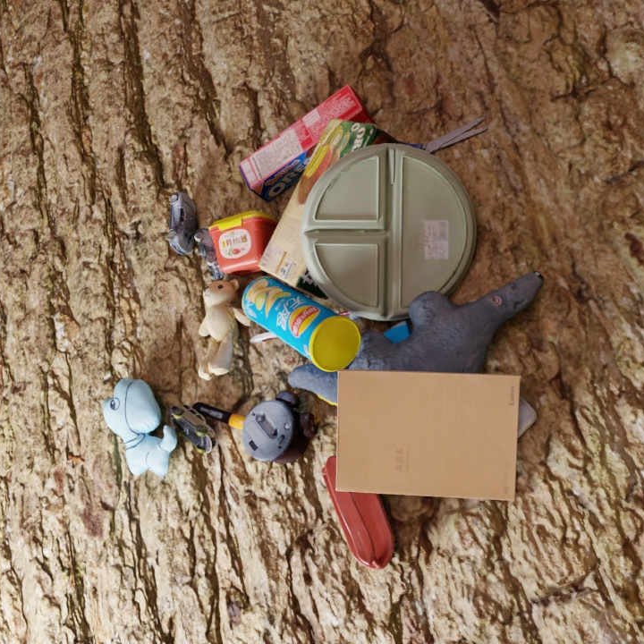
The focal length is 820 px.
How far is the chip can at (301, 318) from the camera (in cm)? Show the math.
Opposite edges: (242, 293), (355, 355)
Real size across the line of sight ≈ 17.1 cm
Size in pixels = √((355 - 242)² + (355 - 293)²) = 129 px
Distance = focal length × real size / size in pixels = 820 × 17.1 / 129 = 108.7 cm
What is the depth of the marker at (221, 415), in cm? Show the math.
Opposite edges: (191, 406), (243, 423)
Real size across the line of sight ≈ 7.8 cm
Size in pixels = √((243 - 191)² + (423 - 406)²) = 55 px
Distance = focal length × real size / size in pixels = 820 × 7.8 / 55 = 116.3 cm
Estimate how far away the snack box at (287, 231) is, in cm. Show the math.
Opposite edges: (358, 122), (286, 283)
Real size across the line of sight ≈ 24.4 cm
Size in pixels = √((358 - 286)² + (283 - 122)²) = 176 px
Distance = focal length × real size / size in pixels = 820 × 24.4 / 176 = 113.7 cm
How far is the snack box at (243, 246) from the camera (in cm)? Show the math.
Opposite edges: (208, 229), (274, 229)
Real size across the line of sight ≈ 9.8 cm
Size in pixels = 274 - 208 = 66 px
Distance = focal length × real size / size in pixels = 820 × 9.8 / 66 = 121.8 cm
